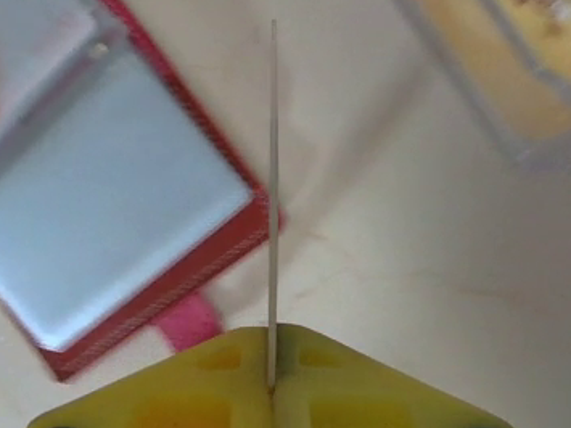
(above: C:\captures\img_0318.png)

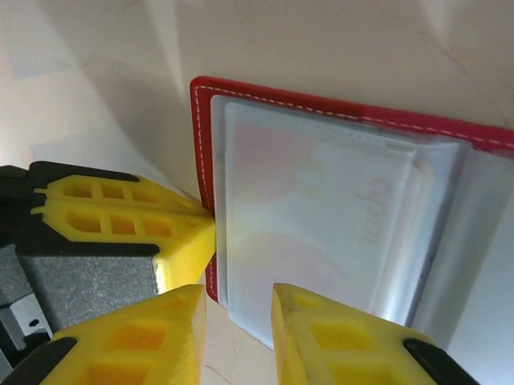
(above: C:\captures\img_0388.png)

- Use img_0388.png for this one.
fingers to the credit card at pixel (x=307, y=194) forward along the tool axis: 1.7 cm
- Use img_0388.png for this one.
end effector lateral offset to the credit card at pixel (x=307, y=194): Right by 1.9 cm
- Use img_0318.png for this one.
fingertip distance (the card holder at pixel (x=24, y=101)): 13.6 cm
